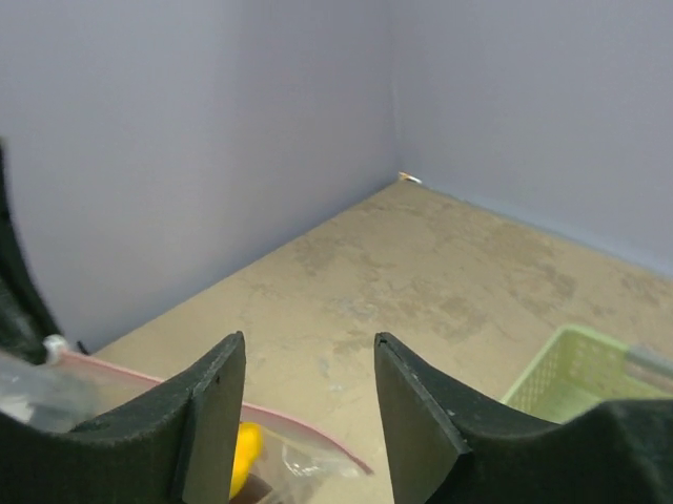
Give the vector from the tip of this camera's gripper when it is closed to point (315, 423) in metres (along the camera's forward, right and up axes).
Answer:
(0.399, -0.017, -0.179)

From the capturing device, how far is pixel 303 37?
0.767 m

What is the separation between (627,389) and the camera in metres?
0.493

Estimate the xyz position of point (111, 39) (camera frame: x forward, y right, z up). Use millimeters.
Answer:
(590, -298, 282)

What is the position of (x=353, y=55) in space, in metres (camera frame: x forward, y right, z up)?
(0.845, 0.031, 0.363)

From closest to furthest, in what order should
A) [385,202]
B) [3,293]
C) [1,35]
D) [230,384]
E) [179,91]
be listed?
[230,384] < [3,293] < [1,35] < [179,91] < [385,202]

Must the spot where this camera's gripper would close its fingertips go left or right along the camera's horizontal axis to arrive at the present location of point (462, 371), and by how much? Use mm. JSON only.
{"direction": "right", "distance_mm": 166}

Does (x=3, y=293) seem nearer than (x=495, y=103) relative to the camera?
Yes

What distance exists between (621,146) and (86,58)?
2.422ft

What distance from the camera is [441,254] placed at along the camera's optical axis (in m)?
0.776

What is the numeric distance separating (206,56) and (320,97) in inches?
8.91

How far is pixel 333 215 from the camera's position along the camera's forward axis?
96.0cm

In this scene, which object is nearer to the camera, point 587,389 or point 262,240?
point 587,389

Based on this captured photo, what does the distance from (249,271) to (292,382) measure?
0.272 meters

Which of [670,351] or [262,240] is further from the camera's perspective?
[262,240]

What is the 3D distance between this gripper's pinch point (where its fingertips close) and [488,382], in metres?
0.474

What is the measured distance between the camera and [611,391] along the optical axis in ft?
1.659

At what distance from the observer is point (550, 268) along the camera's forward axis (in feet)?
2.327

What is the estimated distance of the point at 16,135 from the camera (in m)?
0.560

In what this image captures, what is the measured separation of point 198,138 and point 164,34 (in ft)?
0.505

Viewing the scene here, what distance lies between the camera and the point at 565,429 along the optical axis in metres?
0.042

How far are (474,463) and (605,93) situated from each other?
2.375 feet

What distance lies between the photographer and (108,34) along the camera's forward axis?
0.585m

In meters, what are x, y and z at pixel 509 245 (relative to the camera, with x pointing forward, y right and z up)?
(0.768, 0.285, 0.011)

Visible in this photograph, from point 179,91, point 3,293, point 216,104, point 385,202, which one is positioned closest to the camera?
point 3,293

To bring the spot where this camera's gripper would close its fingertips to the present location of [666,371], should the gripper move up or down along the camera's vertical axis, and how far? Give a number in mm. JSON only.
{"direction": "down", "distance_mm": 88}

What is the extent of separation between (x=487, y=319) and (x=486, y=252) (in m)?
0.156
